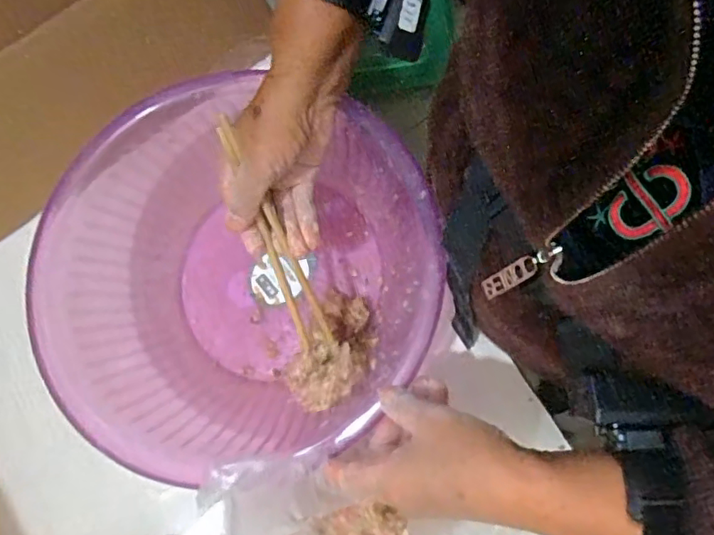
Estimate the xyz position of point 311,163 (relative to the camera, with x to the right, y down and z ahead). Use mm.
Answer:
(-33, -82, 432)

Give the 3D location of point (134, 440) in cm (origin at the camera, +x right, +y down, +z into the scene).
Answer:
(-15.5, 12.2, 44.1)

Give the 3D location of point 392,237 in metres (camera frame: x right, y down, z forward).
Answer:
(0.035, -0.028, 0.496)

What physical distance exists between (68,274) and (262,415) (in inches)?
7.51

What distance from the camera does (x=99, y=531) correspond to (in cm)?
55.0

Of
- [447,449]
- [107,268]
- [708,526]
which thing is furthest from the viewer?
[107,268]

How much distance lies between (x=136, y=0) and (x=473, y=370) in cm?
42.4

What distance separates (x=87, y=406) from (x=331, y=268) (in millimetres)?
214

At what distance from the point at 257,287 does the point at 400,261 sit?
14.8 centimetres

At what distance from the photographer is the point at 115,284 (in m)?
0.507

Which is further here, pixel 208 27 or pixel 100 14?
pixel 208 27

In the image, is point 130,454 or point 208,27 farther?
point 208,27

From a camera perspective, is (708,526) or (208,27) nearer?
(708,526)

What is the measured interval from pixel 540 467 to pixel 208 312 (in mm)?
351

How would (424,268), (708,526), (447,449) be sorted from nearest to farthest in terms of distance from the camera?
(708,526) → (447,449) → (424,268)

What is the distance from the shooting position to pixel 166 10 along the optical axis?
47.4 cm

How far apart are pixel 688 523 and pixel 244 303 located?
0.402m

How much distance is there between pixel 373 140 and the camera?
43.7 centimetres

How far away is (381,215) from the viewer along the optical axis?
1.675 ft

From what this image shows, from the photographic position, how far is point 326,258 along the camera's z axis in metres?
0.538

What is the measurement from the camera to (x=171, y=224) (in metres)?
0.554

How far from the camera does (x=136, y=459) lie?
43.3 centimetres

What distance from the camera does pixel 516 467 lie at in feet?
1.026
